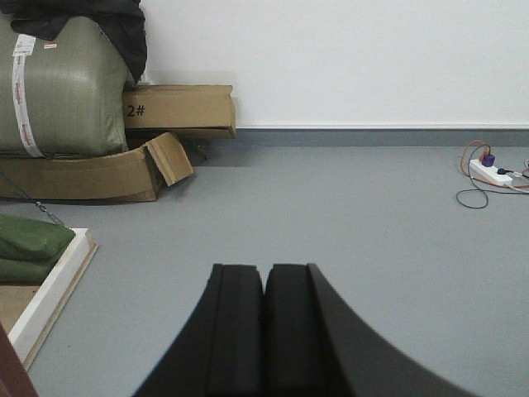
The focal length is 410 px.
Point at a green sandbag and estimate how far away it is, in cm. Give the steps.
Position in the image: (31, 244)
Endpoints: (37, 221), (37, 283)
Span in pixels = 283 - 221 = 62 px
Actual span ≈ 20.5 cm
Distance from the camera = focal length × actual span / span in pixels = 410 × 20.5 / 62 = 135.6 cm
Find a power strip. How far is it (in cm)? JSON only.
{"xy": [489, 173], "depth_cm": 192.2}
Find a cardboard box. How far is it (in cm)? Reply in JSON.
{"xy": [188, 111], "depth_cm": 186.6}
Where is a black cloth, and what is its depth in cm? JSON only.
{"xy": [41, 18], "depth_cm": 166.9}
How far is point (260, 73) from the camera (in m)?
2.040
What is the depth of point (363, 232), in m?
1.600
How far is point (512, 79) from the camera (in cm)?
201.5
